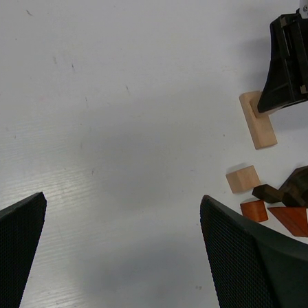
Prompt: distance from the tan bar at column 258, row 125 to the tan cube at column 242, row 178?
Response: About 9.7 cm.

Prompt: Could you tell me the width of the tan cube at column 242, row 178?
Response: It's about 4.0 cm across.

